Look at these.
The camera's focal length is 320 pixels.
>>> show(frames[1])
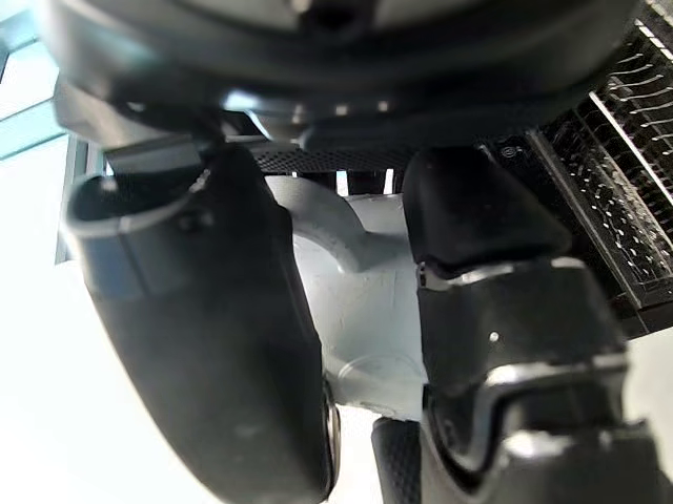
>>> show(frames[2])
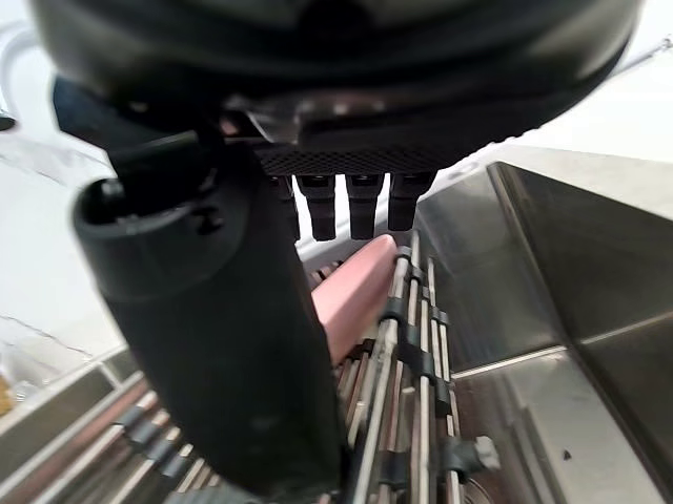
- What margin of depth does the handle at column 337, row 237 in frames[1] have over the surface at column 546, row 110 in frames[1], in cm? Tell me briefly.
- Just about 3.5 centimetres.
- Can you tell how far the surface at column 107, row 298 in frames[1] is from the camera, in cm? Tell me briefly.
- 4.6 centimetres.
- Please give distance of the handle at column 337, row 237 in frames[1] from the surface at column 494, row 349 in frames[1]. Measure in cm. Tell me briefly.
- Around 5.3 centimetres.
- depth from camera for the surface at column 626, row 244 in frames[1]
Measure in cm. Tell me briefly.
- Around 34.2 centimetres.
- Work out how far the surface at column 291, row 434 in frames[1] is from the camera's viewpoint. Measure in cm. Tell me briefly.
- I'd estimate 6.0 centimetres.
